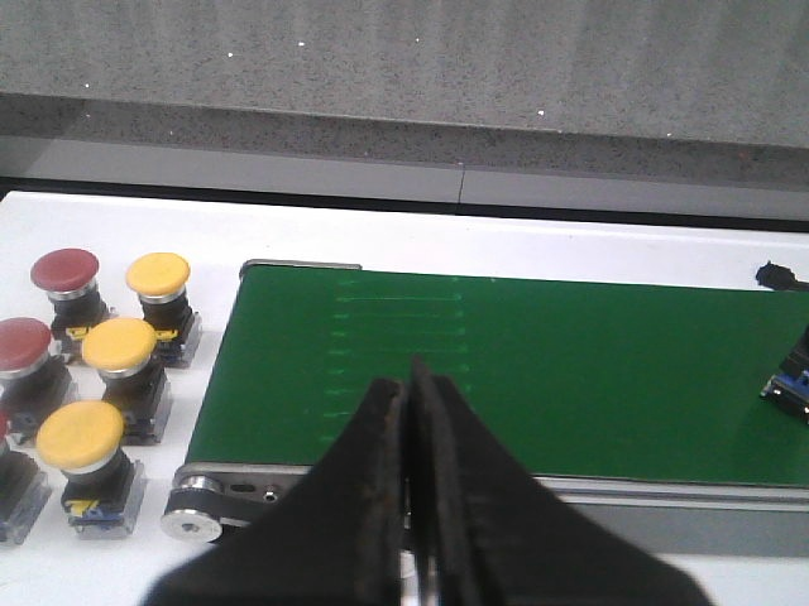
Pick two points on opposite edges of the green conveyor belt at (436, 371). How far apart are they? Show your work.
Physical span ≈ 31.4 cm
Edges: (216, 363), (761, 385)
Apparent span = √((761 - 216)² + (385 - 363)²) = 545 px
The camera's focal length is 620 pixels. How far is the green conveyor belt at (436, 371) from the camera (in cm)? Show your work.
Distance = focal length × physical span / apparent span = 620 × 31.4 / 545 = 35.7 cm
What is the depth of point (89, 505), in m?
0.32
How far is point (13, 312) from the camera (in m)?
0.46
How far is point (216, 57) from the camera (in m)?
0.59
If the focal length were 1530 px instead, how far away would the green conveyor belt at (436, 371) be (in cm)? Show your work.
Distance = focal length × physical span / apparent span = 1530 × 31.4 / 545 = 88.2 cm
